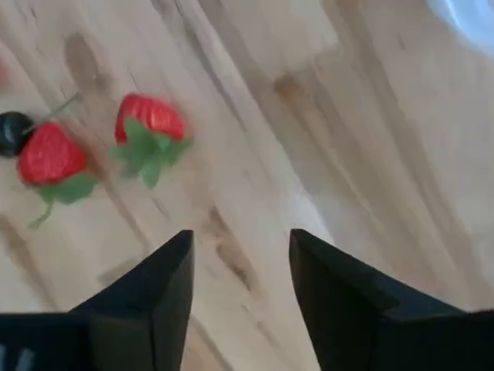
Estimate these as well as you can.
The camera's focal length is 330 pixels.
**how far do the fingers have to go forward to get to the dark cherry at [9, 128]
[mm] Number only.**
70

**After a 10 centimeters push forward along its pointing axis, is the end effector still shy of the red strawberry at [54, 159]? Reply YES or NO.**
NO.

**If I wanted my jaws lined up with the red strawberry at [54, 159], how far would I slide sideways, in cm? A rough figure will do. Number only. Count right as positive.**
-9

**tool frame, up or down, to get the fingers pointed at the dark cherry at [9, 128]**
up

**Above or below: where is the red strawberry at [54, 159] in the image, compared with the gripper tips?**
Above.

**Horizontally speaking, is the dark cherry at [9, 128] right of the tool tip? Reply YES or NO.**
NO.

